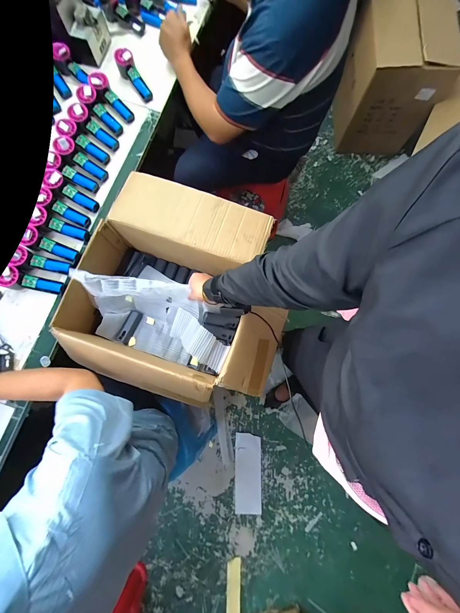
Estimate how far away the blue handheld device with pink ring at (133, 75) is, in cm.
81.5
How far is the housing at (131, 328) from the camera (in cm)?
77.7
